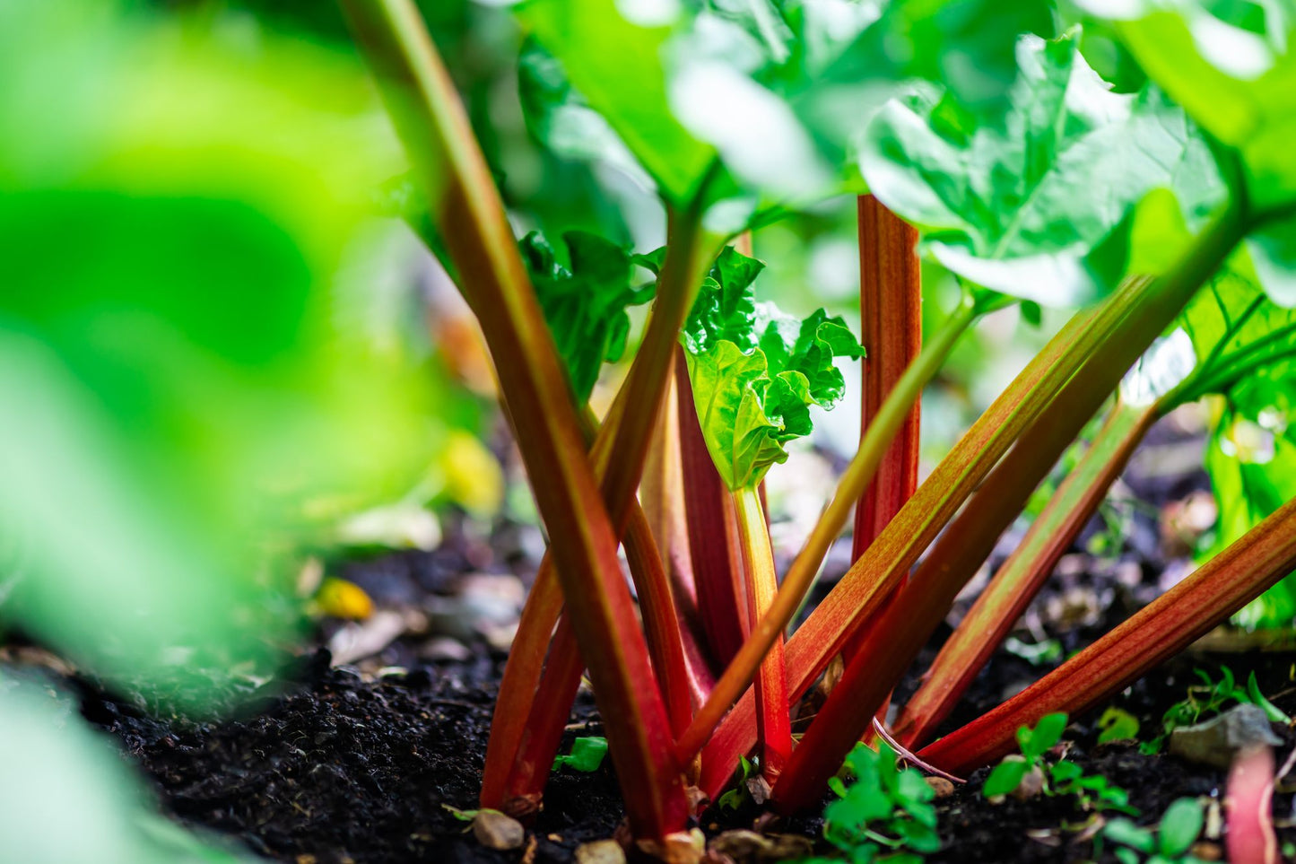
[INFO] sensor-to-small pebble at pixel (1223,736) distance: 19 inches.
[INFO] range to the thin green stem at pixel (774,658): 20 inches.
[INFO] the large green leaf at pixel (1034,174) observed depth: 18 inches.
